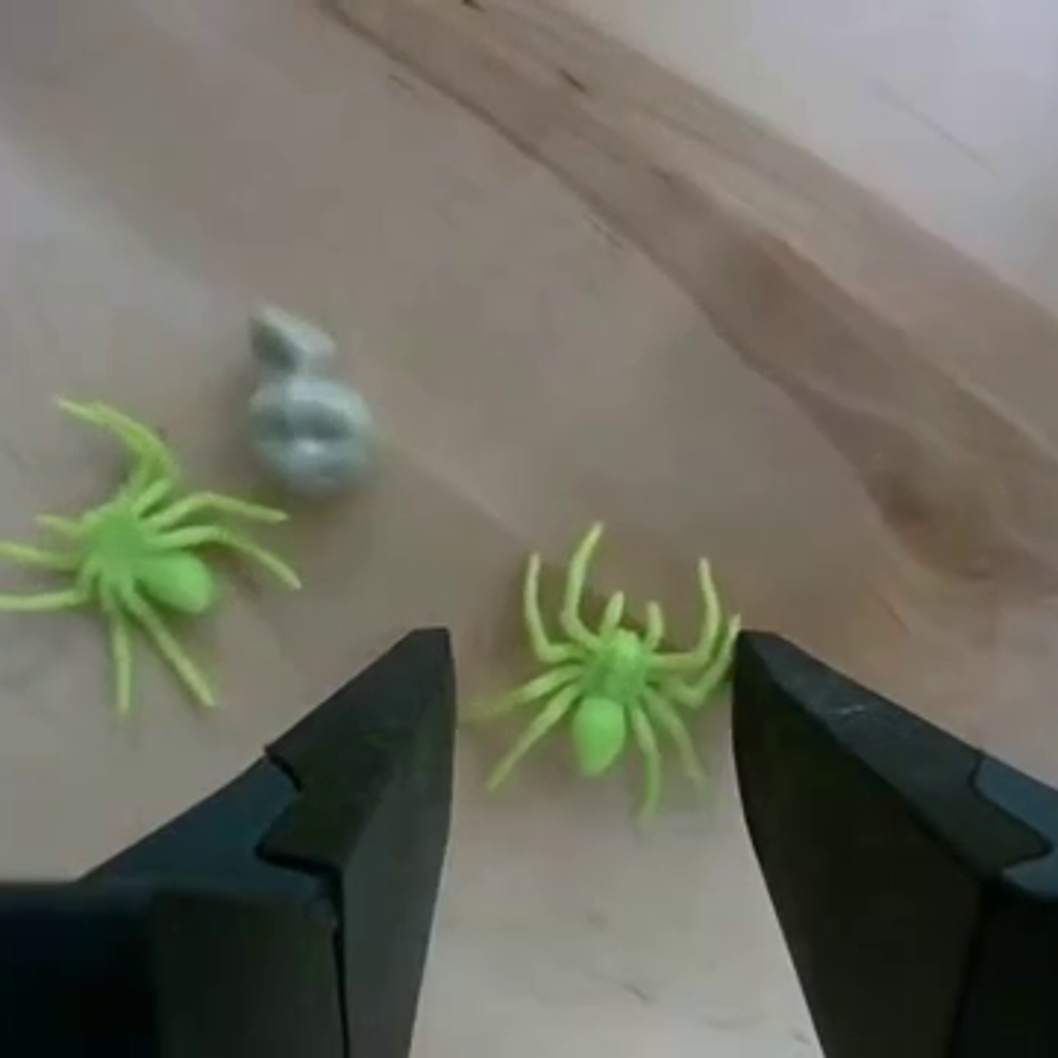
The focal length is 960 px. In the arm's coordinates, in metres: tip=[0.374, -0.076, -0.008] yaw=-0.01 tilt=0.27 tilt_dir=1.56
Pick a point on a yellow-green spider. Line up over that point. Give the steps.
Yellow-green spider: pixel (612, 668)
Spot straight below the gripper: (614, 682)
Gap right in the image: about 0.000 m
Gap up in the image: about 0.001 m
Image right, in the arm's axes = (cos(yaw), sin(yaw)) = (cos(-0.01), sin(-0.01)) = (1.000, -0.010)
Image up, in the arm's axes = (-sin(yaw), cos(yaw)) = (0.010, 1.000)
Move = gap right * image right + gap up * image up = 0.000 * (1.000, -0.010) + 0.001 * (0.010, 1.000) = (0.000, 0.001) m
New position = tip + move = (0.374, -0.076) + (0.000, 0.001) = (0.374, -0.075) m
Length of the move = sqrt(0.000^2 + 0.001^2) = 0.001 m
Already lined up (within 0.02 m)? 0.001 < 0.02, so yes
